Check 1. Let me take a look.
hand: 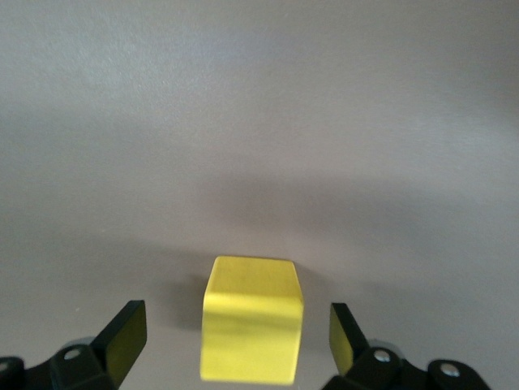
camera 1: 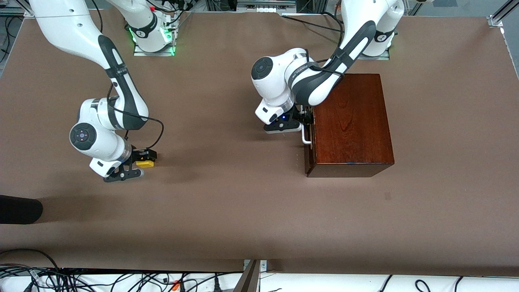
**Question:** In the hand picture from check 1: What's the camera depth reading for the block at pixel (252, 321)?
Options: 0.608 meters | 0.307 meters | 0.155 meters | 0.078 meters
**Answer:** 0.155 meters

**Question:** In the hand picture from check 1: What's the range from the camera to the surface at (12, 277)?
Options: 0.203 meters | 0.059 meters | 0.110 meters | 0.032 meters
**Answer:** 0.203 meters

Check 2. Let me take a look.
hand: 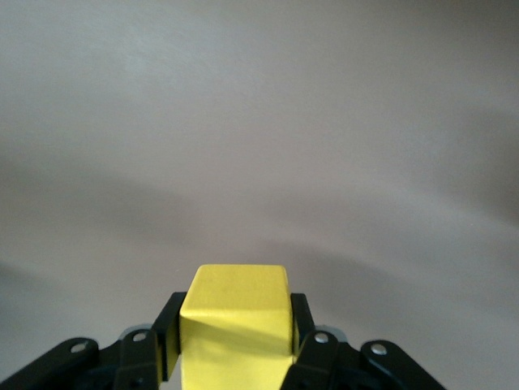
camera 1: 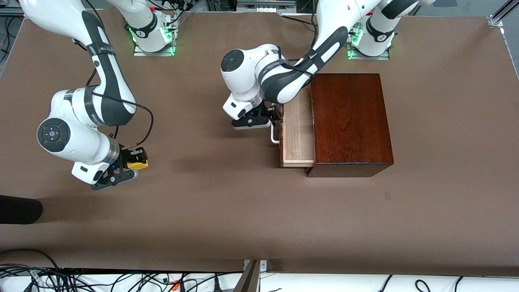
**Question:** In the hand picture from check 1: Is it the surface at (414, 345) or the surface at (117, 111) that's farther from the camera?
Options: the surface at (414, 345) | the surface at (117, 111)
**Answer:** the surface at (414, 345)

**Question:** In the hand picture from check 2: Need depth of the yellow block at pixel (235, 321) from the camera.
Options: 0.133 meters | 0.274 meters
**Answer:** 0.133 meters

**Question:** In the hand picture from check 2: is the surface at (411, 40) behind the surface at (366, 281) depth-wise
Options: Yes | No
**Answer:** No

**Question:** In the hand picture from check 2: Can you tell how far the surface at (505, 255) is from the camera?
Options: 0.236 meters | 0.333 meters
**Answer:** 0.333 meters

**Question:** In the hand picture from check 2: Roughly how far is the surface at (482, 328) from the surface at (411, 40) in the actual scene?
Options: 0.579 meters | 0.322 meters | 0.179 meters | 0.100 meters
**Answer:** 0.322 meters

